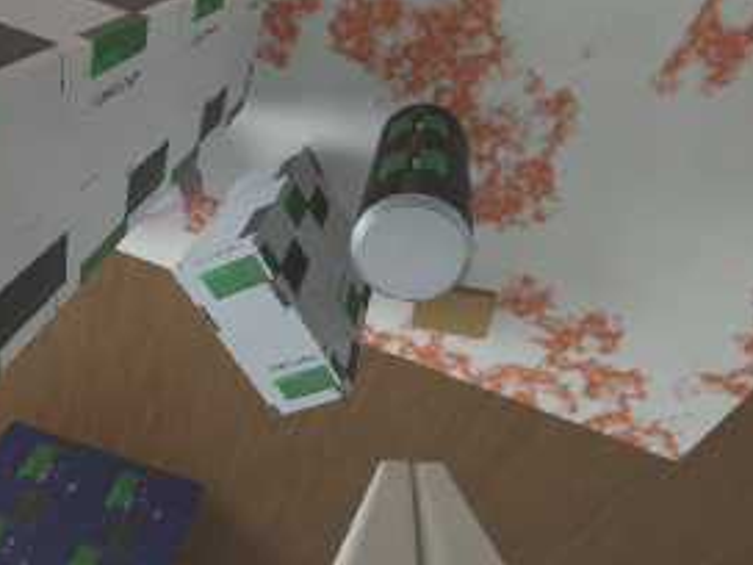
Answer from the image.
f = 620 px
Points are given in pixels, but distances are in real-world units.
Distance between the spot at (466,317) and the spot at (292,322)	16.7 centimetres
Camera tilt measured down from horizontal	57°
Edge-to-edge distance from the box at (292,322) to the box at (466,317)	3.1 centimetres
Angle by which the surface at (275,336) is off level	0°
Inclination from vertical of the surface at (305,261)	0°
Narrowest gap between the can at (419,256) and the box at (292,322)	3.7 centimetres
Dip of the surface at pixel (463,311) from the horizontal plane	0°
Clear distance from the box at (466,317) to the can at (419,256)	6.8 centimetres
